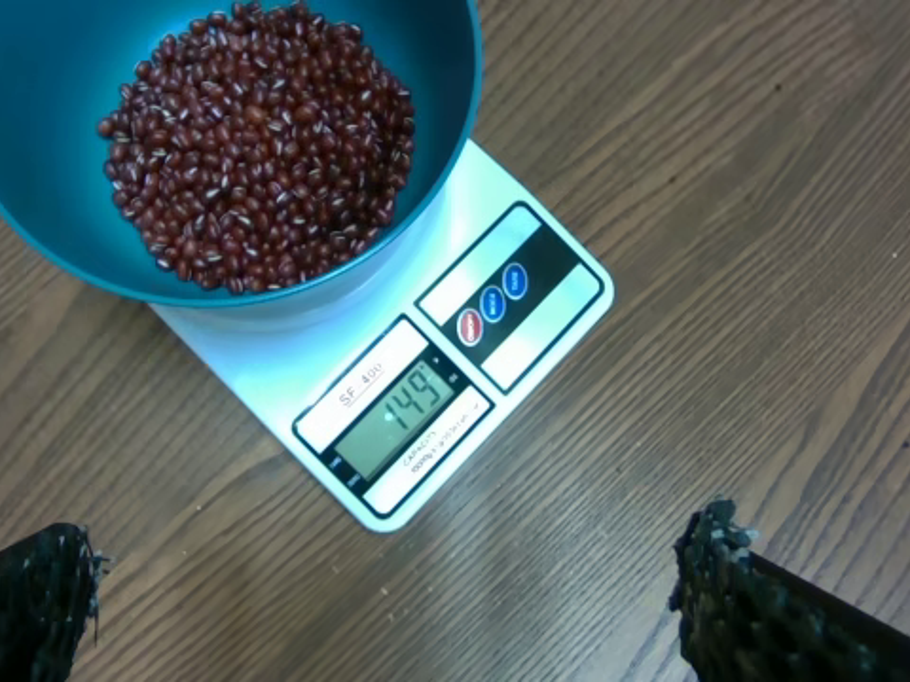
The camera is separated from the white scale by 258 millimetres.
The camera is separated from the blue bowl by 225 millimetres.
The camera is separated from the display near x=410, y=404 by 259 millimetres.
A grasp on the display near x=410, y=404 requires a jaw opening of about 21 millimetres.
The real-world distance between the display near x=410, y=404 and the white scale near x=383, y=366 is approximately 19 millimetres.
